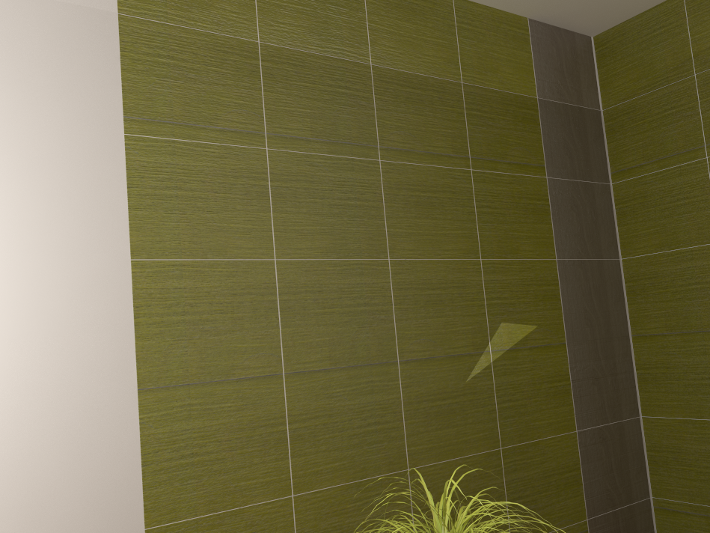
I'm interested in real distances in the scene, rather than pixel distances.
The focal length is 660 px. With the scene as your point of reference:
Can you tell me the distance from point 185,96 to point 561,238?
6.50 feet

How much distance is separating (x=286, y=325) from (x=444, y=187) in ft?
3.32

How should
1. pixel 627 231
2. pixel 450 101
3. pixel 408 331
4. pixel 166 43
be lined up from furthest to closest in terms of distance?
pixel 627 231, pixel 450 101, pixel 408 331, pixel 166 43

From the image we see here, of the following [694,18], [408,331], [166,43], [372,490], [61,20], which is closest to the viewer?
[61,20]

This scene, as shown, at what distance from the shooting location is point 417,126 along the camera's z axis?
2.90m

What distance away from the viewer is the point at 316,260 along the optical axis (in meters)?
2.51

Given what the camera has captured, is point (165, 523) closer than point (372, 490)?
Yes

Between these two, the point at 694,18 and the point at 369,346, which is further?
the point at 694,18

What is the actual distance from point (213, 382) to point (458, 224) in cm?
132

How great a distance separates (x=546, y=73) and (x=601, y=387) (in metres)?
1.63

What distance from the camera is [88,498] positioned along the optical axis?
6.38 ft

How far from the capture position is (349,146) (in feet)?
8.78

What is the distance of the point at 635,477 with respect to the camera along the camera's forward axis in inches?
134

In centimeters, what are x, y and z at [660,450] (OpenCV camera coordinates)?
(157, 94, 342)

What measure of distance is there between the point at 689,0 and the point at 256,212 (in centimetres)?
245

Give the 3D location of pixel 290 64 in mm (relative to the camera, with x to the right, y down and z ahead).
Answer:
(-249, -782, 2571)

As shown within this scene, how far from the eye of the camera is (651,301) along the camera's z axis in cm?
346

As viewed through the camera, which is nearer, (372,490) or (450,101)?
(372,490)

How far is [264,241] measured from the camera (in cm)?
240

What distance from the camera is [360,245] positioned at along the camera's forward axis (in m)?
2.64

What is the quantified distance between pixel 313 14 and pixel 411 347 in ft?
4.59

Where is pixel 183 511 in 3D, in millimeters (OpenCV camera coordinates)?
(-546, 781, 2097)

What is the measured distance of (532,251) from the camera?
10.5ft
